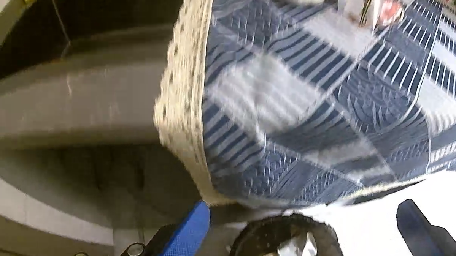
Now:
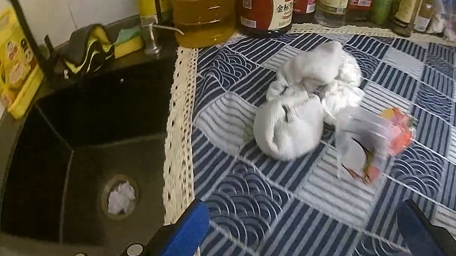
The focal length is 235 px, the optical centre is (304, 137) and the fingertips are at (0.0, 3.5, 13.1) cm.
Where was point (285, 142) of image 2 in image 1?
out of view
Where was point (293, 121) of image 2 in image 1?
out of view
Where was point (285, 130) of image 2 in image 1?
out of view
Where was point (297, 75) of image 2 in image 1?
out of view
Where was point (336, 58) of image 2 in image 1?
out of view
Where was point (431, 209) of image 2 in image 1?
[419, 77]
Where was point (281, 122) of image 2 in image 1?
out of view
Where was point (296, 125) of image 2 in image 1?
out of view
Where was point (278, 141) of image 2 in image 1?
out of view
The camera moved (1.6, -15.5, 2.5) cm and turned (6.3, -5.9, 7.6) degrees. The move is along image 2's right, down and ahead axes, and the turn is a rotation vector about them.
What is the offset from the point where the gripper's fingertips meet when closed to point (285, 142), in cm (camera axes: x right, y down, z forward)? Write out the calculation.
In image 1: out of view, so can't triangulate
Depth: about 21.5 cm
Right of the camera = (x - centre x) * depth / focal length = (285 - 304) * 21.5 / 235 = -1.7 cm
Down from the camera = (y - centre y) * depth / focal length = (142 - 137) * 21.5 / 235 = 0.5 cm
From the fingertips = (right, down, depth) - fingertips = (-1.7, 0.5, 21.5) - (0.0, 3.5, 13.1) = (-1.7, -3.0, 8.4) cm
Would the fingertips close on that exact spot? no
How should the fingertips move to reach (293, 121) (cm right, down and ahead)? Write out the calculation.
In image 1: out of view, so can't triangulate
Depth: about 21.5 cm
Right of the camera = (x - centre x) * depth / focal length = (293 - 304) * 21.5 / 235 = -1.0 cm
Down from the camera = (y - centre y) * depth / focal length = (121 - 137) * 21.5 / 235 = -1.5 cm
From the fingertips = (right, down, depth) - fingertips = (-1.0, -1.5, 21.5) - (0.0, 3.5, 13.1) = (-1.0, -5.0, 8.4) cm
Would the fingertips close on that exact spot? no
